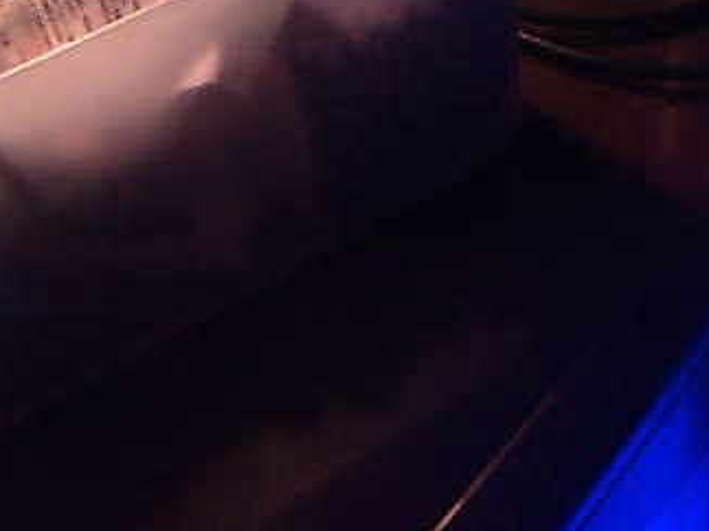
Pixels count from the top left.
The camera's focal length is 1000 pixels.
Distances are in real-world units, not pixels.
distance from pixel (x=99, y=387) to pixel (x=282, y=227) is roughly 6.1 cm
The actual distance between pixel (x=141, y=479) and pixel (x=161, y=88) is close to 8.8 cm.
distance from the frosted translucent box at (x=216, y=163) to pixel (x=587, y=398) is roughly 9.9 cm
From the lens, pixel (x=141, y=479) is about 22.5 cm away.
